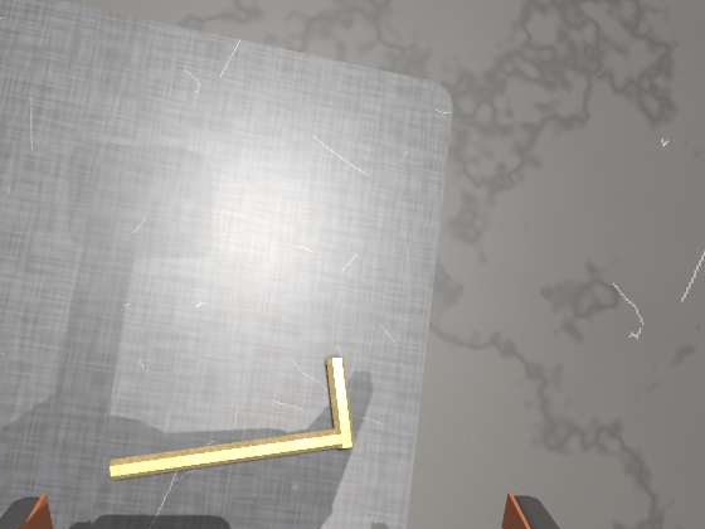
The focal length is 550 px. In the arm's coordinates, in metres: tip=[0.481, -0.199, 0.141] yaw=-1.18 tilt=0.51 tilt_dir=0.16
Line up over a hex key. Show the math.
Hex key: pixel (253, 446)
Going straight down, the gripper lands at: (254, 447)
Gap right in the image ≈ -0.001 m
Gap up in the image ≈ 0.000 m
Image right, in the arm's axes = (cos(yaw), sin(yaw)) = (cos(-1.18), sin(-1.18)) = (0.381, -0.925)
Image up, in the arm's axes = (-sin(yaw), cos(yaw)) = (0.925, 0.381)
Move = gap right × image right + gap up × image up = -0.001 × (0.381, -0.925) + 0.000 × (0.925, 0.381) = (0.000, 0.001) m
New position = tip + move = (0.481, -0.199) + (0.000, 0.001) = (0.481, -0.198) m
Length of the move = √(0.000² + 0.001²) = 0.001 m
Lined up to begin with (within 0.02 m)? 0.001 < 0.02, so yes
